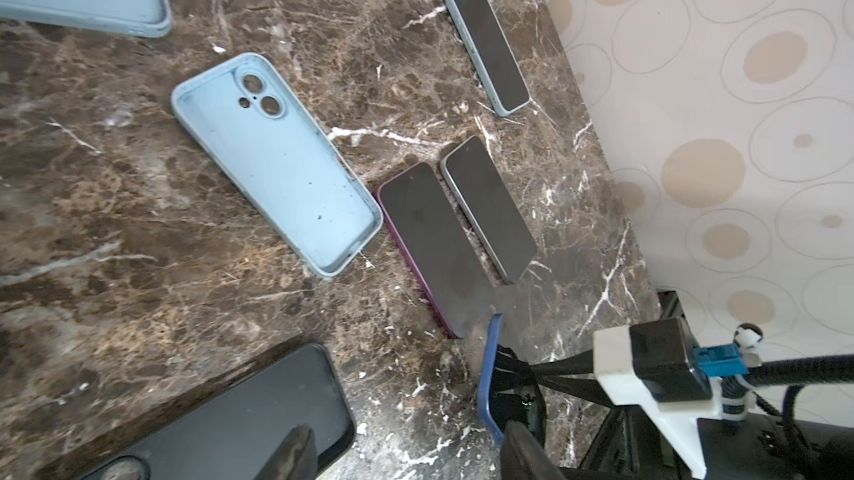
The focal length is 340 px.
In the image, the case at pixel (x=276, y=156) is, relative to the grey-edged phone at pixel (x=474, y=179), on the left.
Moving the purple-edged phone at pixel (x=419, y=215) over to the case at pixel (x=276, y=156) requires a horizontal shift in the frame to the left.
